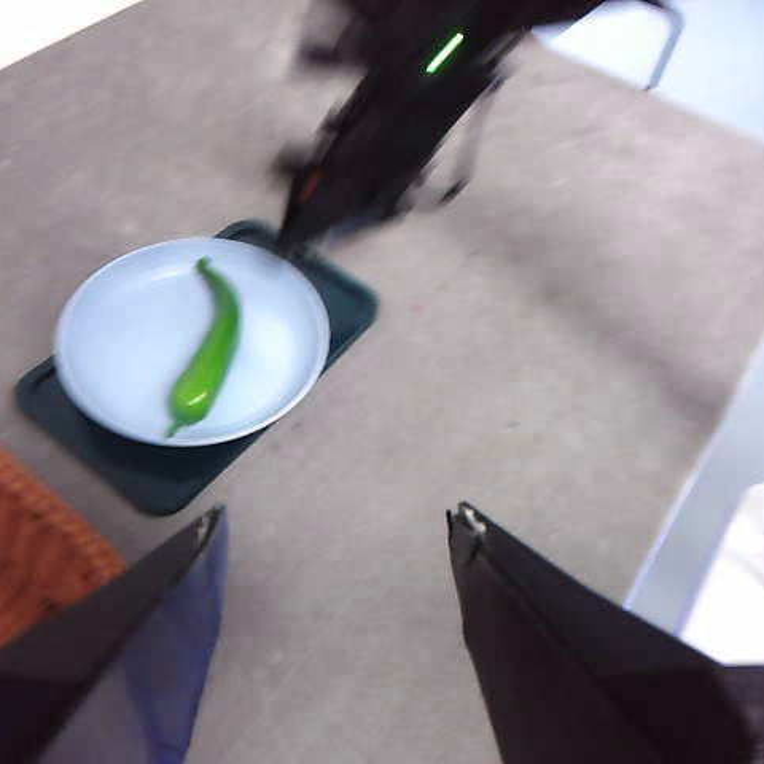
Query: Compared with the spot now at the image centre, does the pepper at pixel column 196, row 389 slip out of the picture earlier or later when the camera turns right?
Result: earlier
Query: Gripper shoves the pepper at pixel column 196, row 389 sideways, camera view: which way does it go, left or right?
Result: left
